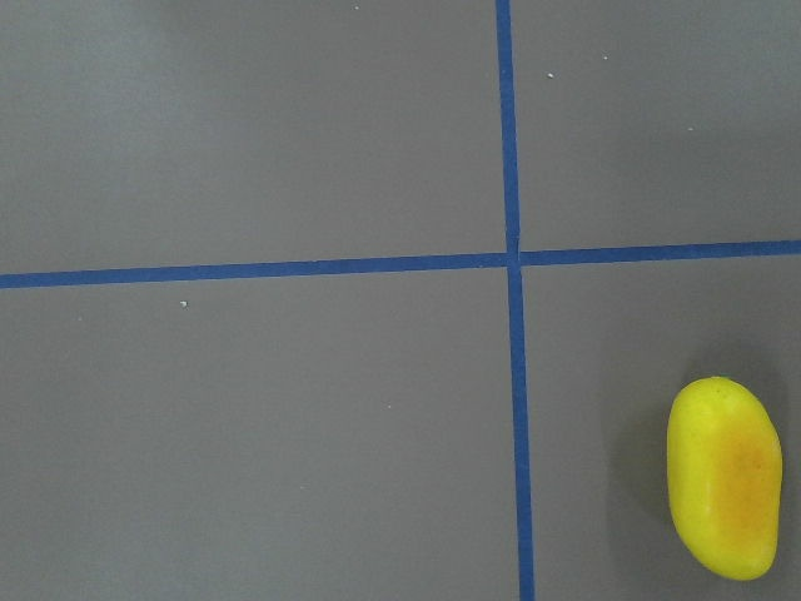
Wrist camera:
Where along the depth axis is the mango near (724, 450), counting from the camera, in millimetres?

About 336mm

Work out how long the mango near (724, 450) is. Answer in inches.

About 4.7in

